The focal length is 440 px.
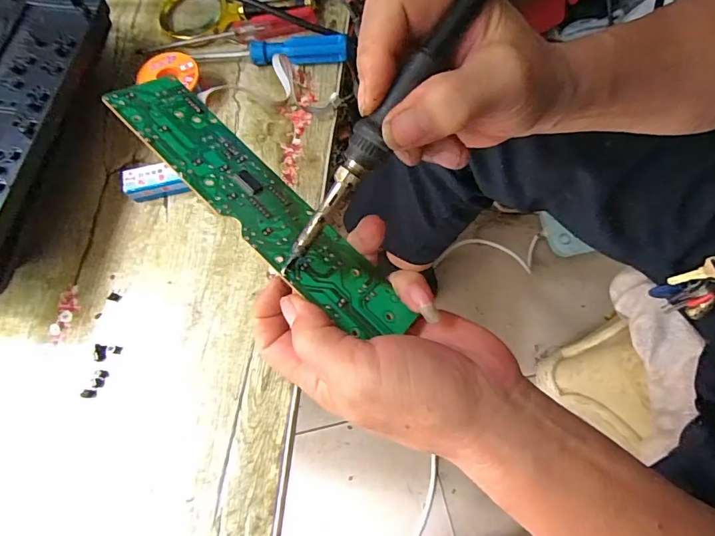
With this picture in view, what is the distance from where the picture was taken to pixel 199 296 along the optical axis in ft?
1.119

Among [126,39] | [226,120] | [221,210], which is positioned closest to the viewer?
[221,210]

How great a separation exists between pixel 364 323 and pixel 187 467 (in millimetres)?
176

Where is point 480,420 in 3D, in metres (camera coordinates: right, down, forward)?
(0.055, 0.068, 0.195)

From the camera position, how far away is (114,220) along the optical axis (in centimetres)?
36.9

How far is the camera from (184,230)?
362mm

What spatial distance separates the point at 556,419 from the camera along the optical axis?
210mm

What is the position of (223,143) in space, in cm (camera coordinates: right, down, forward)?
(-7.8, -7.2, 25.6)

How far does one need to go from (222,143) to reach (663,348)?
0.504 metres

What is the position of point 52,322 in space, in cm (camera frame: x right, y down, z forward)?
(-23.8, 4.2, 34.1)

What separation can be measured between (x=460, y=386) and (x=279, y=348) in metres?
0.097

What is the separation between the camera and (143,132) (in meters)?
0.240

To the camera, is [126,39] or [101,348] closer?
[101,348]

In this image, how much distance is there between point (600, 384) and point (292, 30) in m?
0.596

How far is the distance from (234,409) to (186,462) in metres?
0.046

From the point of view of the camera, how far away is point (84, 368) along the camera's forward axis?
1.069ft

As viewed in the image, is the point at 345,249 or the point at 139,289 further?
the point at 139,289

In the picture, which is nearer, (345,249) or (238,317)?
(345,249)

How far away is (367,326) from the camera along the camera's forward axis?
0.752 ft

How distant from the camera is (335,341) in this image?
203 millimetres

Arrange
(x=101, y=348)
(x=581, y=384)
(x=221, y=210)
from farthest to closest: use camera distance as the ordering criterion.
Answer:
1. (x=581, y=384)
2. (x=101, y=348)
3. (x=221, y=210)

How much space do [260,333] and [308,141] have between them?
208 mm

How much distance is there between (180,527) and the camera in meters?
0.287
